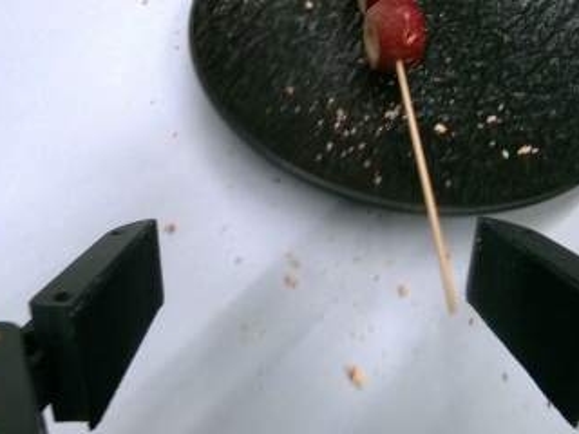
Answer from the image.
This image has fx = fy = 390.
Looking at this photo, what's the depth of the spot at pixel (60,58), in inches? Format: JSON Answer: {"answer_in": 7.9}
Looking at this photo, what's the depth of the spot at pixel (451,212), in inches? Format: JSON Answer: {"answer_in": 5.7}
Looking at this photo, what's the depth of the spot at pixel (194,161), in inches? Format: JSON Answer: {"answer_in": 6.9}
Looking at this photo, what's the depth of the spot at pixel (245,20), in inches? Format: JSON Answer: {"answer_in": 7.6}
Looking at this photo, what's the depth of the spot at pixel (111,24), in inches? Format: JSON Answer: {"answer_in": 8.4}
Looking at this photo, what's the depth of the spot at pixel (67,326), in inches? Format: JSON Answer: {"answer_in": 2.4}
